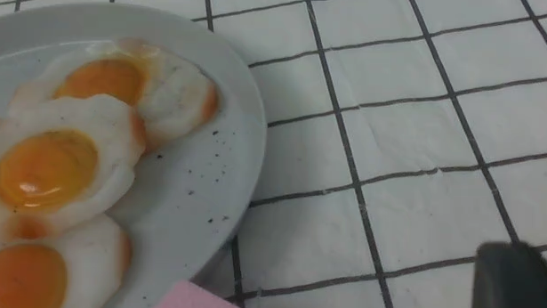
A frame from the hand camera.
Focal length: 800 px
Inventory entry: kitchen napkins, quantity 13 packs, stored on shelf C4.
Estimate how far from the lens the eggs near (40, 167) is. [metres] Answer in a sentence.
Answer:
It's about 0.299 metres away.
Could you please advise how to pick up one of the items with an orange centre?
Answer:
Gently, supporting it from underneath.
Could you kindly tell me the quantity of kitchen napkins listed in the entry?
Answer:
The entry lists 13 packs of kitchen napkins.
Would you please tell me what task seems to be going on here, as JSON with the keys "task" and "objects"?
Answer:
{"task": "handling or arranging food on a plate", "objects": ["fried eggs", "plate"]}
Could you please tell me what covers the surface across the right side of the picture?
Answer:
It is a white covering with a dark grid pattern.
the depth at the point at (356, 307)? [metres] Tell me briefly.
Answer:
0.266 metres, roughly.
